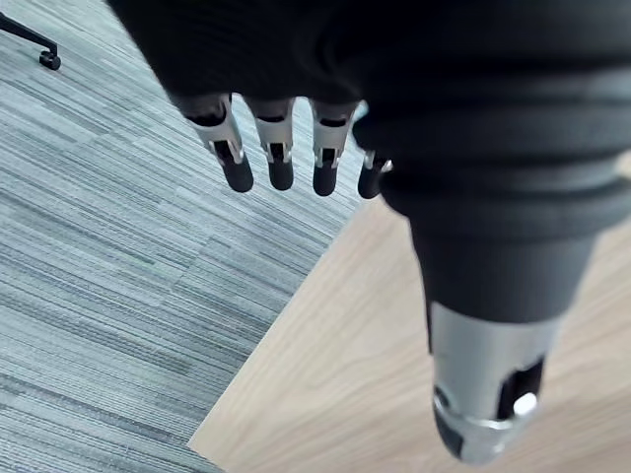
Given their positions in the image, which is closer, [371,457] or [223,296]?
[371,457]

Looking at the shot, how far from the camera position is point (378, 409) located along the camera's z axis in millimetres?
256

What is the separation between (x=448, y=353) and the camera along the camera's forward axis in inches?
2.39

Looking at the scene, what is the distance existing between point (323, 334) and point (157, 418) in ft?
1.556

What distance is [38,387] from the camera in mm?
474

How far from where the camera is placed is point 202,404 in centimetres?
57.7

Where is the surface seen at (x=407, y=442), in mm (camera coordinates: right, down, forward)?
(76, 177, 265)

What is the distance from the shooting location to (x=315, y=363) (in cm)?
25.5

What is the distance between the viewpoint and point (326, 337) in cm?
23.6

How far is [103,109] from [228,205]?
0.583 m

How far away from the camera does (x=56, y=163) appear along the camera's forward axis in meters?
0.809

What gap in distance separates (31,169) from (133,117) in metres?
0.476

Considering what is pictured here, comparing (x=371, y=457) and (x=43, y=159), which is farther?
(x=43, y=159)

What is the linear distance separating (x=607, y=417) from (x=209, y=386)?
2.018 feet

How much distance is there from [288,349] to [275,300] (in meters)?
0.604

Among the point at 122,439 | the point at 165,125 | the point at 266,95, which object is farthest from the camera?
the point at 165,125

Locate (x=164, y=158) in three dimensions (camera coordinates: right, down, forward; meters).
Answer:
(-0.559, -0.304, 1.050)

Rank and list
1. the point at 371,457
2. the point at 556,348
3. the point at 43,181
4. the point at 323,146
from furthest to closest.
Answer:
the point at 43,181 → the point at 371,457 → the point at 556,348 → the point at 323,146

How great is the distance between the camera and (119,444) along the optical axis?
47.5cm

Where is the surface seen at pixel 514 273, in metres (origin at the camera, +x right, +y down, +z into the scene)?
(0.030, 0.005, 0.047)

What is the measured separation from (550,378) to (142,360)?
0.648 metres

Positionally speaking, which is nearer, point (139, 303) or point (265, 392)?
point (265, 392)

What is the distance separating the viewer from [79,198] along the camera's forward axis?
30.19 inches
